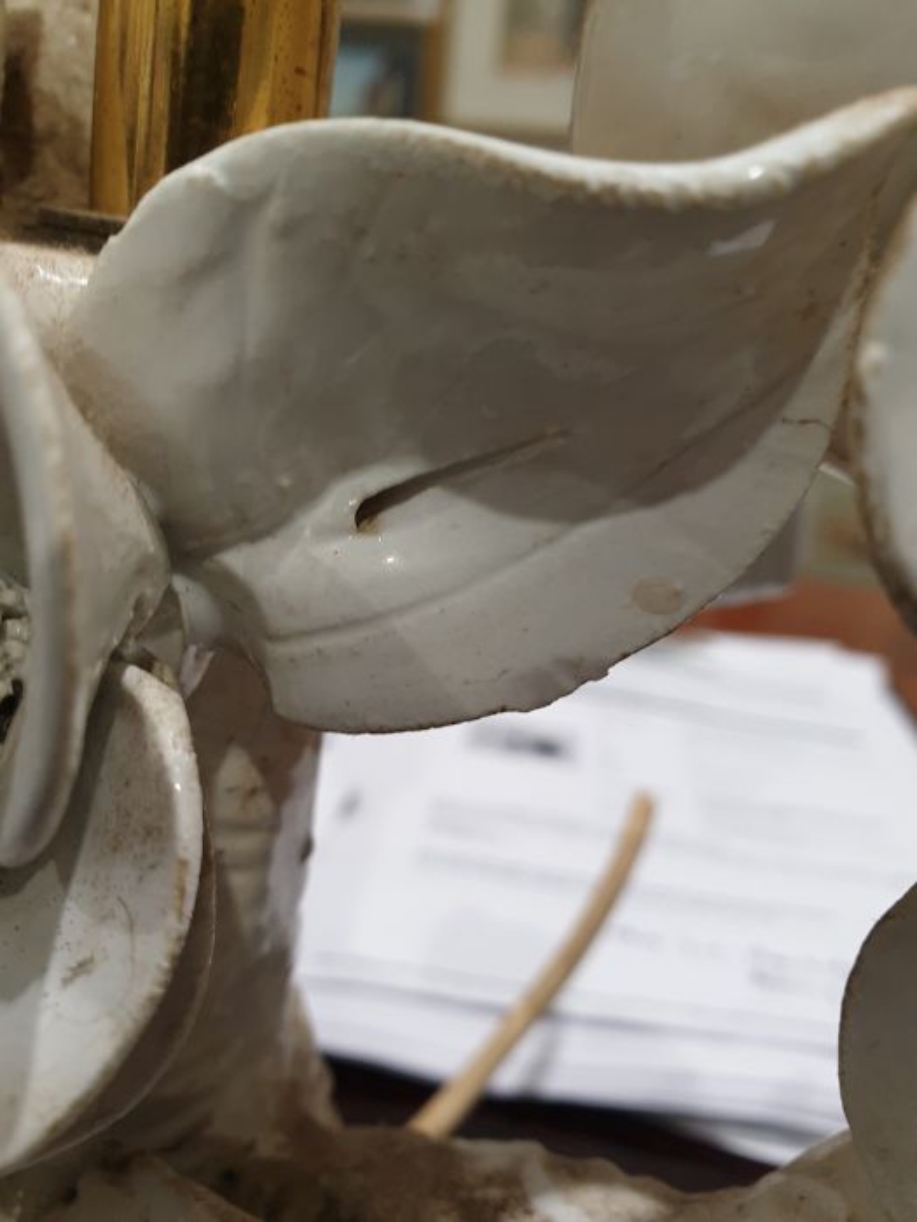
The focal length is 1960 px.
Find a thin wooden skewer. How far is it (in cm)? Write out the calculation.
Location: (540, 987)
Edge pixels: (435, 1137), (652, 802)
Span in the image = sqrt((652 - 435)^2 + (1137 - 802)^2) = 399 px
True span: about 6.5 cm
Depth = focal length * true span / span in the image = 1960 * 6.5 / 399 = 31.9 cm
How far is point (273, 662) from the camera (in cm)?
18.3
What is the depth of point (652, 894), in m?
0.37
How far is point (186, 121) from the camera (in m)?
0.19
